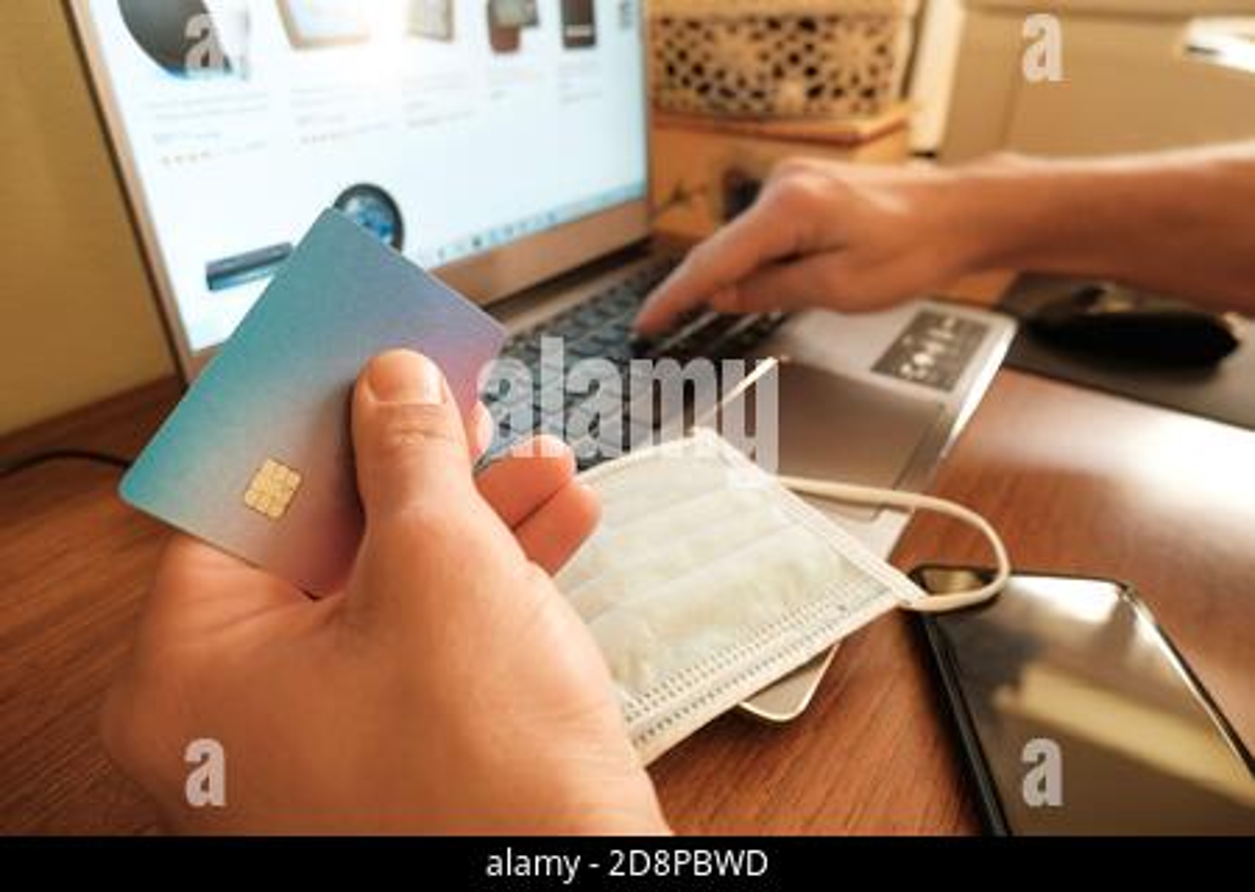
Given the computer mouse and the mask ear loop seen at (x=918, y=505), return the one farther from the camera. The computer mouse
What distance is the laptop trackpad from the camera at, in mm? 367 mm
The length of the blue gradient credit card seen at (x=299, y=405) is what, in mm? 93 mm
For my depth test, please say which of the white surgical mask and the blue gradient credit card seen at (x=299, y=405) is the farther object. The white surgical mask
